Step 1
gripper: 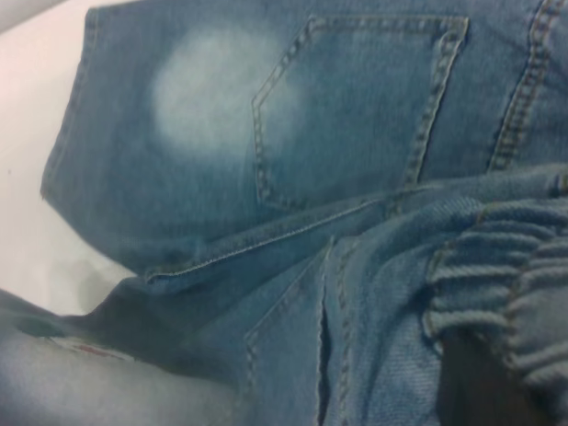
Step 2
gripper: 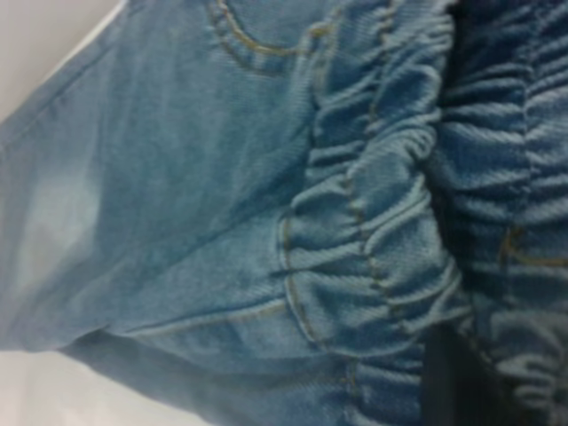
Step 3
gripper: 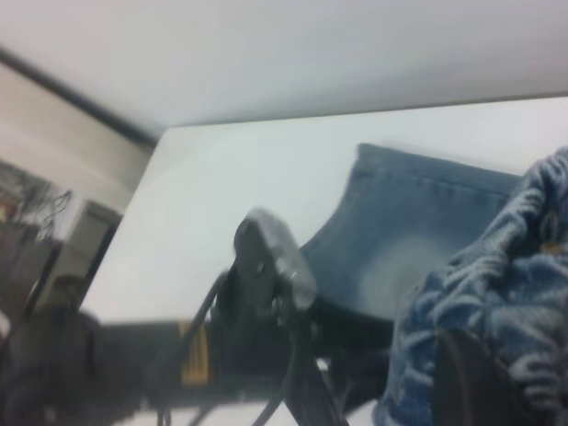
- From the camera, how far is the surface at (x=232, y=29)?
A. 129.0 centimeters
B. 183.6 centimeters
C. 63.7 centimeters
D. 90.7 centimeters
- C.
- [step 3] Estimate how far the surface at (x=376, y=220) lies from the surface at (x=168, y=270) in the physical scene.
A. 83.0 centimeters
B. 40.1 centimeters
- B.
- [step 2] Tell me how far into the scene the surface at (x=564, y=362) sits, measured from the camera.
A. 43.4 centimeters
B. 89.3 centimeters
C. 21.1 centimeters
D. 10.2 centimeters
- D.
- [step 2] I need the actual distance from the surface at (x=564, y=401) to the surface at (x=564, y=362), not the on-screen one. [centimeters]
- 0.8 centimeters
